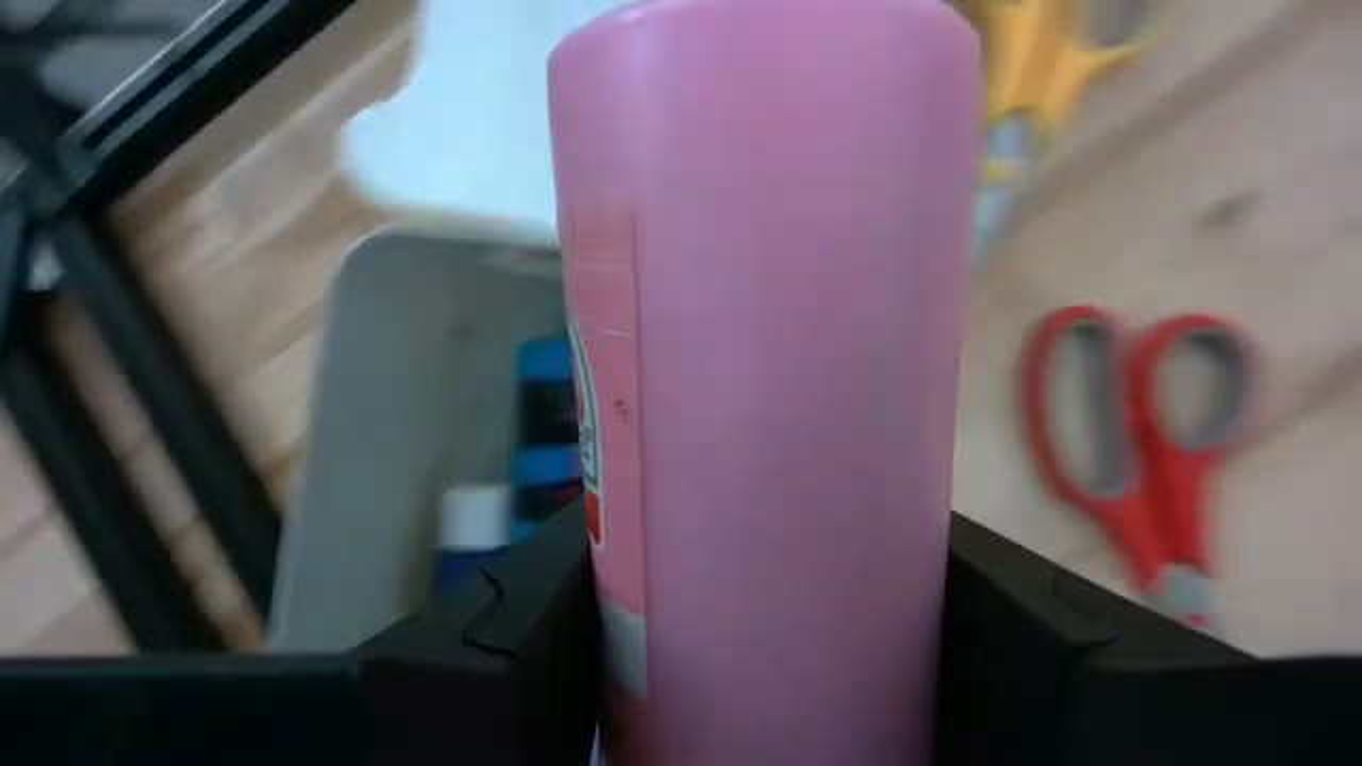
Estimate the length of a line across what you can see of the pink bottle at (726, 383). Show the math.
Real size ≈ 3.8 cm
Edge pixels: (579, 383), (954, 383)
Apparent size = 954 - 579 = 375 px
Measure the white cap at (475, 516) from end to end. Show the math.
Real size ≈ 2.2 cm
Edge pixels: (475, 486), (475, 550)
Apparent size = 550 - 486 = 64 px
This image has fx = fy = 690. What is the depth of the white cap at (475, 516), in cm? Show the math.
Depth = focal length × real size / apparent size = 690 × 2.2 / 64 = 23.7 cm
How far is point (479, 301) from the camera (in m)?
0.235
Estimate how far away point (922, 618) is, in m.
0.072
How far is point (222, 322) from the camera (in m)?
0.297
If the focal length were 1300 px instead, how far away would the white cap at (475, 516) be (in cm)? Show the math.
Depth = focal length × real size / apparent size = 1300 × 2.2 / 64 = 44.7 cm
